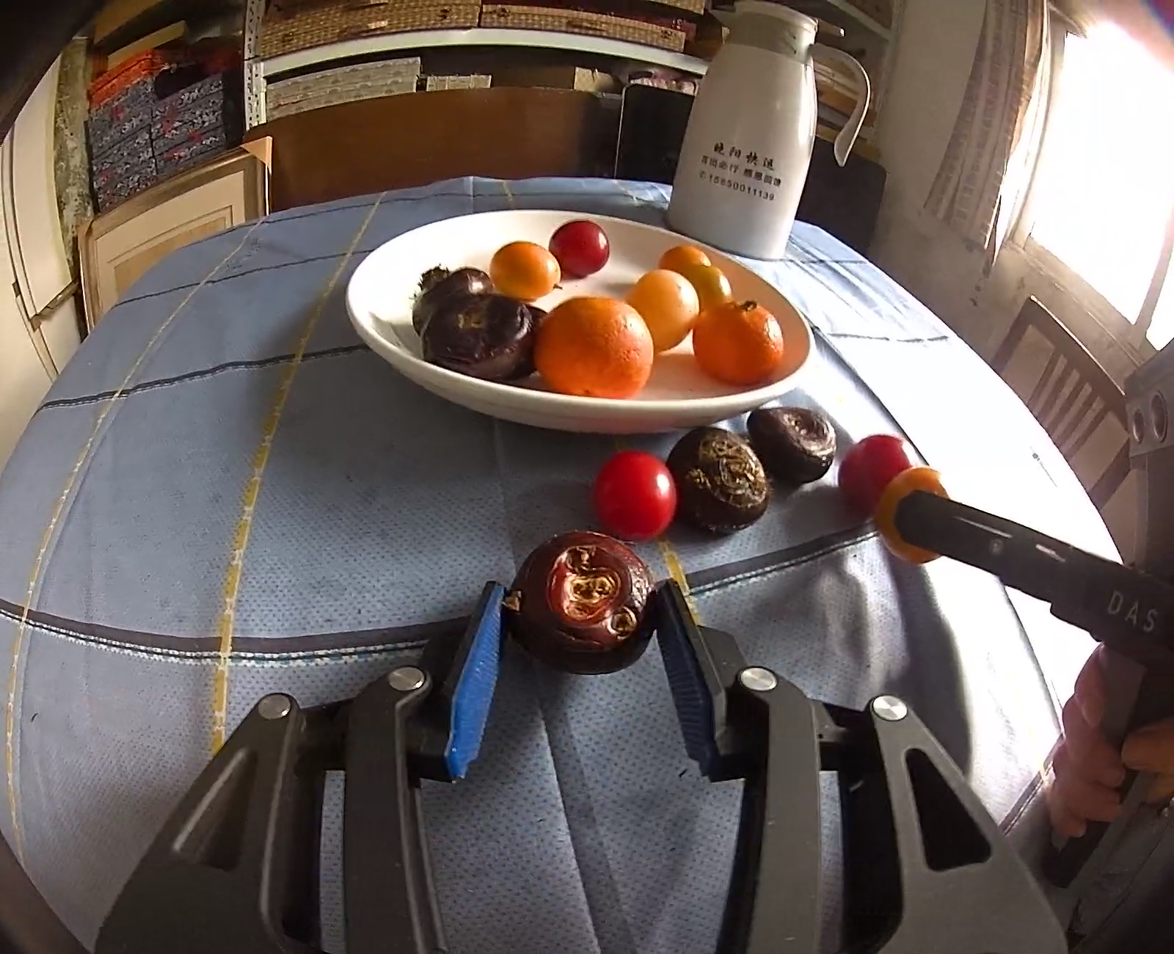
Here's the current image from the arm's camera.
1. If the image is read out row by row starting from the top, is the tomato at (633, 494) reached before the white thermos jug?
no
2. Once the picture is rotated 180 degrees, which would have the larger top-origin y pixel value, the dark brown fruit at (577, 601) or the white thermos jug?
the white thermos jug
